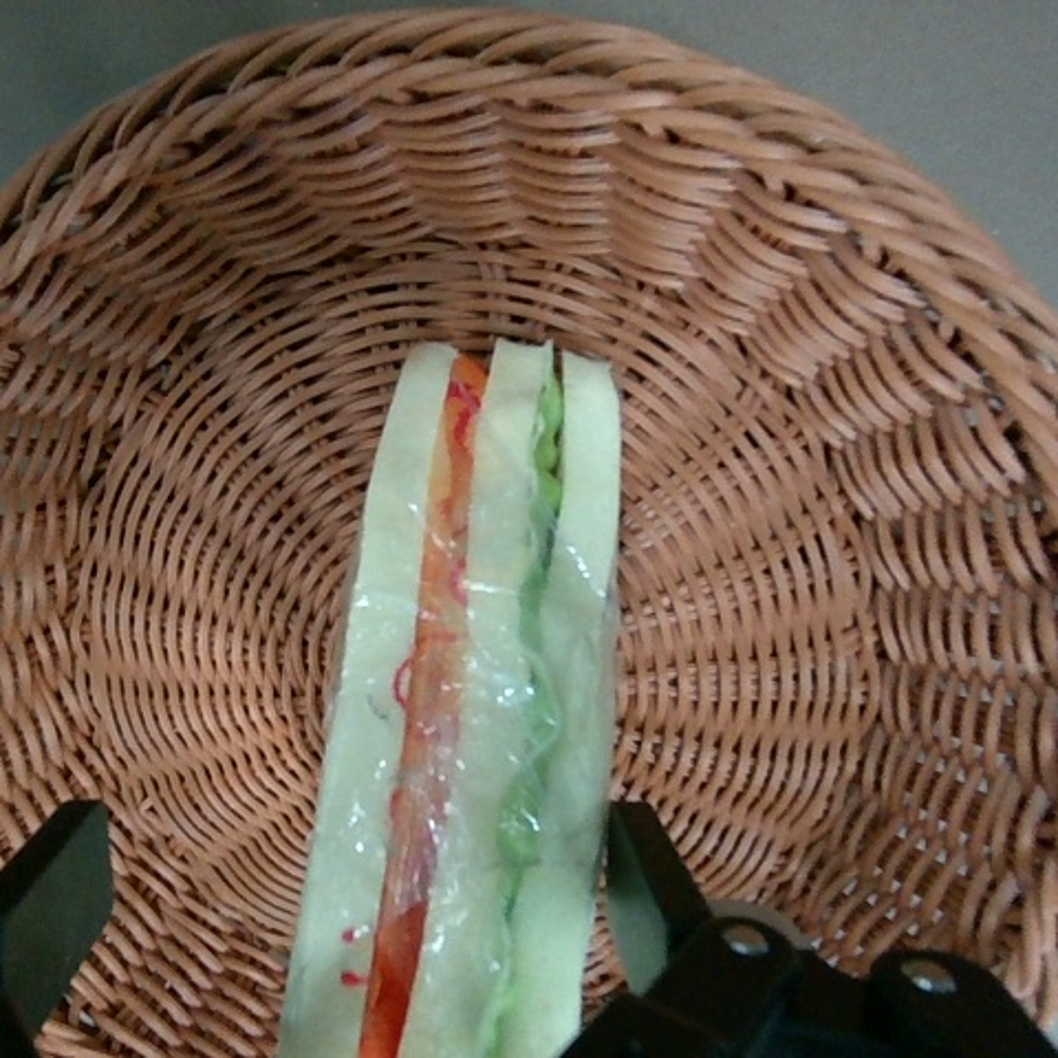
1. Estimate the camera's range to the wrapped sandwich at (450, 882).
It's 13.4 centimetres away.
